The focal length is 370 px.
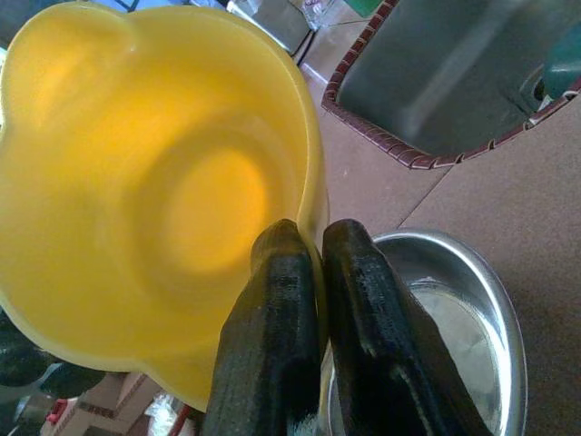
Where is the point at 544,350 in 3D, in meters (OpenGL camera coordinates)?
(0.095, -0.050, -0.135)

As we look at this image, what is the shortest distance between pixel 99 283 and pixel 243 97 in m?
0.090

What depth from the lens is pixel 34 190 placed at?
0.137m

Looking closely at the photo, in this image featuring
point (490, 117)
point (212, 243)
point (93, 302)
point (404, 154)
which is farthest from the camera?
point (490, 117)

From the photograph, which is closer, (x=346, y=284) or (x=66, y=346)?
(x=346, y=284)

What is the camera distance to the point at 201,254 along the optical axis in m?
0.152

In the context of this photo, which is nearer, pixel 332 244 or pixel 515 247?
pixel 332 244

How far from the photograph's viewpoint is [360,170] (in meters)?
0.326

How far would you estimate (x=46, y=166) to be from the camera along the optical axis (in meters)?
0.141

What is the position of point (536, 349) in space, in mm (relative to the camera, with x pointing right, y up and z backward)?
(94, -51, -137)

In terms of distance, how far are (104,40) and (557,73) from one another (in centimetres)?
37.5

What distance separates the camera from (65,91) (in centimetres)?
14.2

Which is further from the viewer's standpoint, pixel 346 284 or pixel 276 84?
pixel 276 84

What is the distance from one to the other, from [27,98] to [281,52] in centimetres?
9.9

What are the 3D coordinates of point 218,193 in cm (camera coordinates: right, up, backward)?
(-3.0, 0.9, -15.7)

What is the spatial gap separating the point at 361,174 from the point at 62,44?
0.238 metres

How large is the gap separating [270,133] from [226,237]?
0.151ft

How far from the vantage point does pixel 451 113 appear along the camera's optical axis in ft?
1.683

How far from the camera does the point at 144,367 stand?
98mm

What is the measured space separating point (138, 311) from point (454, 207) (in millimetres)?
172

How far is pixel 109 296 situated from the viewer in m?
0.135

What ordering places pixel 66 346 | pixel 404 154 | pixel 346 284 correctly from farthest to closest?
pixel 404 154 > pixel 66 346 > pixel 346 284

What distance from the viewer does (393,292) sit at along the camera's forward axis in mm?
64
